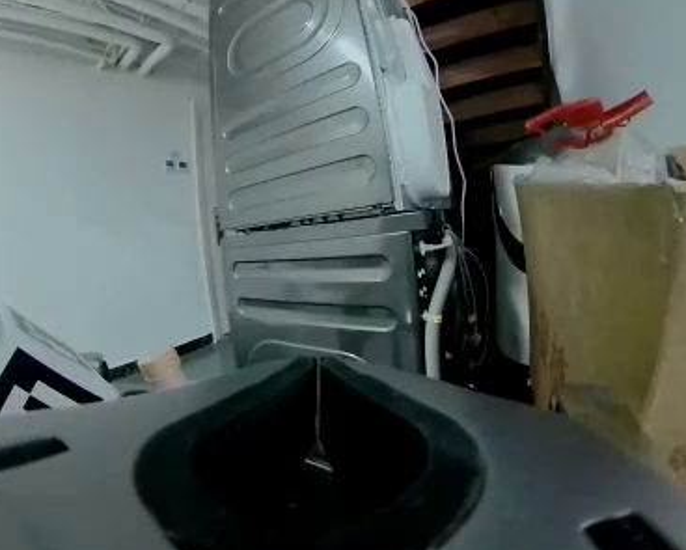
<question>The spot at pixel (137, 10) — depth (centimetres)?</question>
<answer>95.6 cm</answer>
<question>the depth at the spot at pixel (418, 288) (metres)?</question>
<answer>0.477 m</answer>
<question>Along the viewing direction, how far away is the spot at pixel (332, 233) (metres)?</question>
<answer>0.524 m</answer>
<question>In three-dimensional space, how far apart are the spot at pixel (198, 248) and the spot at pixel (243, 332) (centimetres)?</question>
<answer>171.9 cm</answer>
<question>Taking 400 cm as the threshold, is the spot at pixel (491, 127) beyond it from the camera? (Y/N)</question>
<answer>N</answer>
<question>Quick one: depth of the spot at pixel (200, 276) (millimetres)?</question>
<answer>2151 mm</answer>
